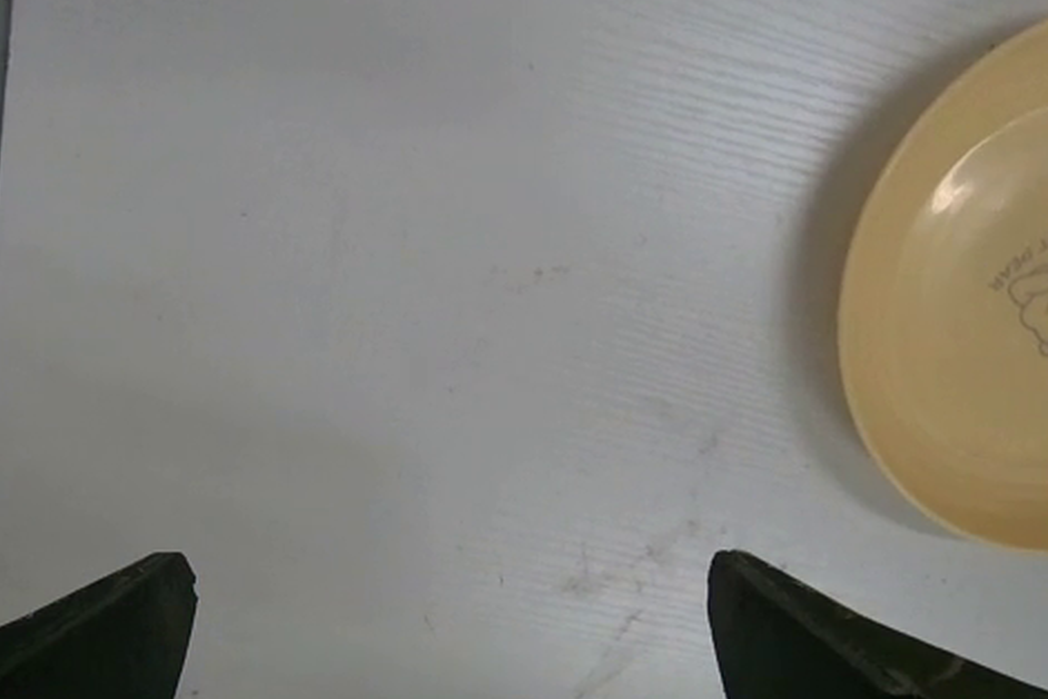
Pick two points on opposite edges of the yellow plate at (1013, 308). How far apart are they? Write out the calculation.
Physical size: about 18.1 cm
Opposite edges: (1011, 41), (1011, 544)
Size in the image = 544 - 41 = 503 px
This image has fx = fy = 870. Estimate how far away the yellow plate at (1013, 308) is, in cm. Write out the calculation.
Depth = focal length * physical size / size in the image = 870 * 18.1 / 503 = 31.3 cm
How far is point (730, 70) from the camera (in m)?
0.31
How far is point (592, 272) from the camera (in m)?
0.33
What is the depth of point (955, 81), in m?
0.29
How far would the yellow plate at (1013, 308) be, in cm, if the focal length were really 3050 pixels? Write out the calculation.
Depth = focal length * physical size / size in the image = 3050 * 18.1 / 503 = 109.8 cm
